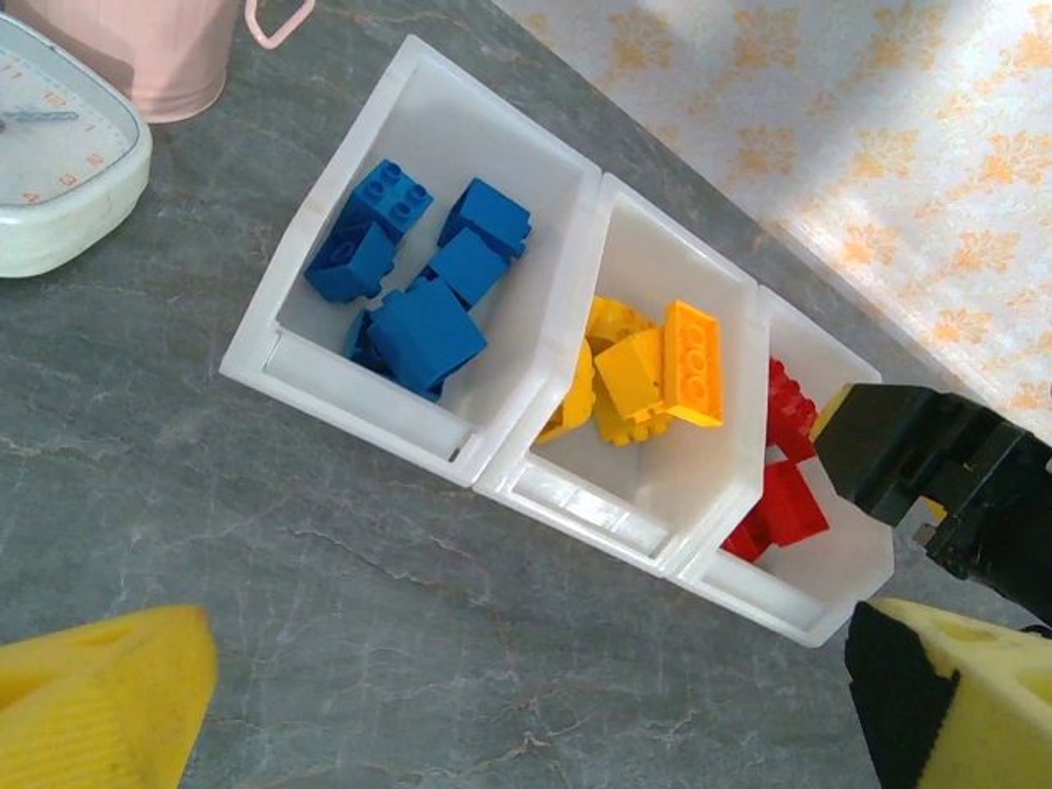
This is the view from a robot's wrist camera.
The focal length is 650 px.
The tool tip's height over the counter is 20.5 centimeters.
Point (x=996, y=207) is 12.8 centimeters above the counter.
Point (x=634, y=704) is 0.0 centimeters above the counter.
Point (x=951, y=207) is 10.5 centimeters above the counter.
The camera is 29.0 centimeters above the counter.
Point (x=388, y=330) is 4.4 centimeters above the counter.
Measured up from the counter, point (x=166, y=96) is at 1.8 centimeters.
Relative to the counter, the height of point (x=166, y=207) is 0.0 centimeters.
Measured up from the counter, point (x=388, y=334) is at 4.2 centimeters.
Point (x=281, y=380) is 3.5 centimeters above the counter.
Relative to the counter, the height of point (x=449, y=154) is 3.8 centimeters.
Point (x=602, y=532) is 3.7 centimeters above the counter.
